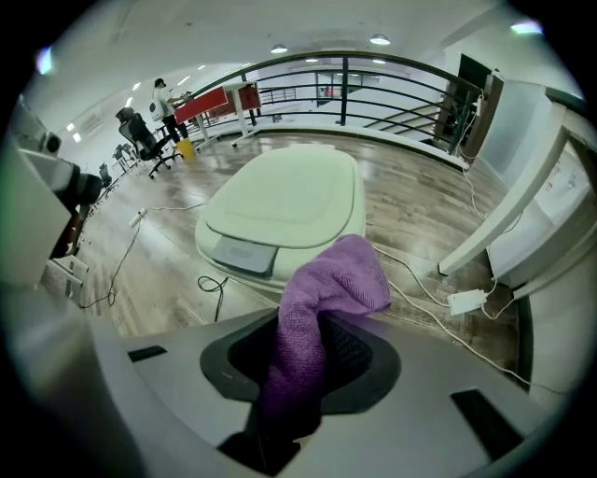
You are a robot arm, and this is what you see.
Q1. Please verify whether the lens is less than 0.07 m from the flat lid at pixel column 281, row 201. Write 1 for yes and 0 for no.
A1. 0

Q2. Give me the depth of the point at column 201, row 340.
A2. 0.050 m

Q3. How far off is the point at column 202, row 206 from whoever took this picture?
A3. 0.849 m

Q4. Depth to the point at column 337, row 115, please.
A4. 1.398 m

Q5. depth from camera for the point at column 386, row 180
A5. 0.866 m

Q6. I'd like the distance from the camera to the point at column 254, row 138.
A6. 1.673 m

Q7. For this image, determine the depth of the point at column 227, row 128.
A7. 2.055 m

